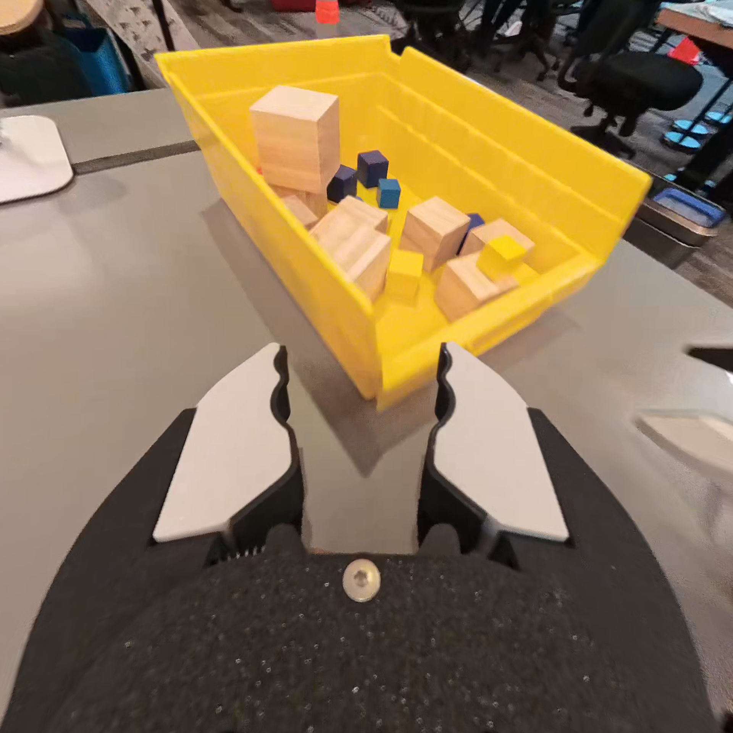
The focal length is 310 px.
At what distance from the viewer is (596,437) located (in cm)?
20.7

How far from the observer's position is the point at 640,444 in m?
0.208

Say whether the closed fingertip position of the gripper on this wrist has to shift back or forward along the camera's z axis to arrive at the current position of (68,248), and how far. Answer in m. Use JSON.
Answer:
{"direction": "forward", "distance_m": 0.114}

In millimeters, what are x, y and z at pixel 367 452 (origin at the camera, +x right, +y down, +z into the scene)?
(0, 53, 189)

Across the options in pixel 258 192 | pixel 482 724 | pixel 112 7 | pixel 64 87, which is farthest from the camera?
pixel 112 7

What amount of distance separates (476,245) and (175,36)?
233.7cm

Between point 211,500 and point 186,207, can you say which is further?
point 186,207

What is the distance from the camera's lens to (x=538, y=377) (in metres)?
0.229

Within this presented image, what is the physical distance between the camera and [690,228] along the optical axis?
0.912 meters

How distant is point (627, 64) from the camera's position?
4.484ft

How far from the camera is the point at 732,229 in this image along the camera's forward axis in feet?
5.344

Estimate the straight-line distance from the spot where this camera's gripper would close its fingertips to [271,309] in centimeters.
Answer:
12.7

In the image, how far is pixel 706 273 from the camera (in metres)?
1.415

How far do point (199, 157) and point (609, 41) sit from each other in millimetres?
2024

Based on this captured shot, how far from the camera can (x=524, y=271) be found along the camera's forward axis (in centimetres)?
26.1

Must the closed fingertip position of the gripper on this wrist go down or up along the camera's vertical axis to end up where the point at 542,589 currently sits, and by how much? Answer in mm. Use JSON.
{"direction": "down", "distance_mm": 44}

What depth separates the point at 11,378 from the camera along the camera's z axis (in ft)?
0.638

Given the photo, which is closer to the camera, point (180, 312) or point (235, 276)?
point (180, 312)

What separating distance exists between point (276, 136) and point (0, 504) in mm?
278

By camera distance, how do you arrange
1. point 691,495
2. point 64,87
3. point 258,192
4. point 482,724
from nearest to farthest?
point 482,724, point 258,192, point 691,495, point 64,87

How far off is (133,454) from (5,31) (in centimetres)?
30.4

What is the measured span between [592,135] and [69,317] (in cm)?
234.9

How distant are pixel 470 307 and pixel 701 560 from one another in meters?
0.195

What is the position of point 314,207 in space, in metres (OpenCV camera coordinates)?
(-0.045, -0.140, 0.270)

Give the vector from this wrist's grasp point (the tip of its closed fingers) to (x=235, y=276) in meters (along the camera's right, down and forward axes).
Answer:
(-0.108, -0.065, 0.113)

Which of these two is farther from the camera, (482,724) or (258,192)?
(258,192)

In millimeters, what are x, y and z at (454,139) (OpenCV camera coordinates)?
(79, -205, 277)
